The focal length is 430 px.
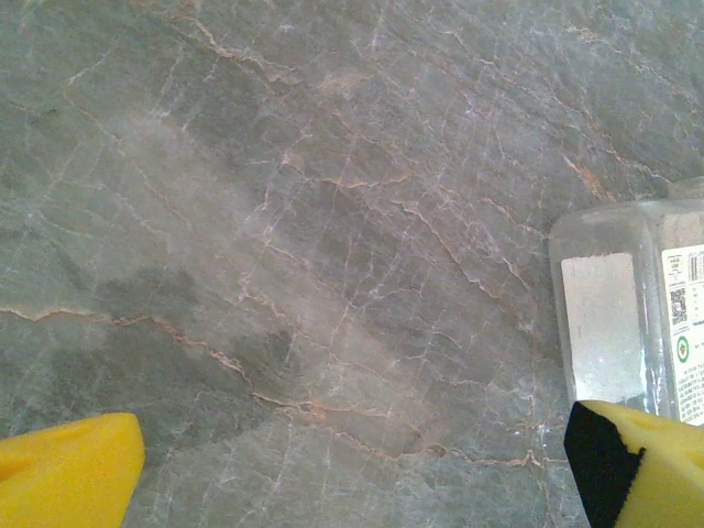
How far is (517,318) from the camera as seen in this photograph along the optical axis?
0.747 ft

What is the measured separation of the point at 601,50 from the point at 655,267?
0.523 ft

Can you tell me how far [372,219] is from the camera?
19.6cm

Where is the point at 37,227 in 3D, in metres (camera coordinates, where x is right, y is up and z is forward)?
(-0.104, 0.013, 0.145)

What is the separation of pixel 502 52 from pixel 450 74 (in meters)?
0.041

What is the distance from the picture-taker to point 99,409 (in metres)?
0.148

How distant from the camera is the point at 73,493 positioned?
76mm

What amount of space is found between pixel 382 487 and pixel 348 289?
8.8cm

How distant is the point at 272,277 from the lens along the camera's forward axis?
176mm

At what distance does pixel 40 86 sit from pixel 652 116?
34.5 cm

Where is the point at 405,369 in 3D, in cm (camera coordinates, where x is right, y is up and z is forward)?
(2.7, -4.8, 19.8)

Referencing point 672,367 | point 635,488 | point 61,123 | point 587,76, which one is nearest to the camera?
point 635,488

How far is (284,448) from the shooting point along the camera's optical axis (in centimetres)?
17.3

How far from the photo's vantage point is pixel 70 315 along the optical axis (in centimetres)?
14.7

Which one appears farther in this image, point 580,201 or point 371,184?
point 580,201

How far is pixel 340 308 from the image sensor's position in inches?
7.37

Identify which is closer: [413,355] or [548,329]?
[413,355]

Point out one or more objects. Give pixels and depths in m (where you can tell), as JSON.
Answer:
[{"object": "tabletop", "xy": [276, 220], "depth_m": 0.178}, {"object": "clear bottle", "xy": [616, 319]}]
